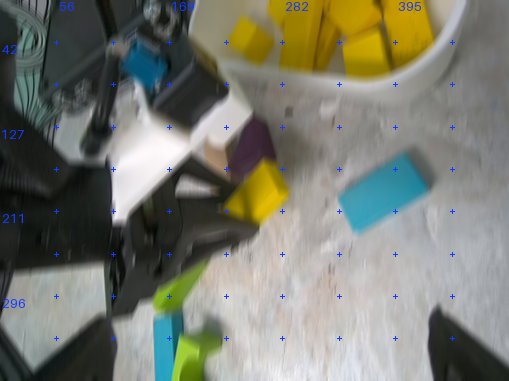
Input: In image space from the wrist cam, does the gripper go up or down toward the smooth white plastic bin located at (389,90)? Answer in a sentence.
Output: The gripper, to aim squarely at the smooth white plastic bin located at (389,90), must move in the image up.
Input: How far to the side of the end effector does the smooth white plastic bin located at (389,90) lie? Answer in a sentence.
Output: I need to move sideways to line up with the smooth white plastic bin located at (389,90), and the move is 7.8 centimetres right.
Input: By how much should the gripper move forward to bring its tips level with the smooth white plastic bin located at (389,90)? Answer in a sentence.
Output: The gripper's remaining advance to be level with the smooth white plastic bin located at (389,90) is 13.4 centimetres.
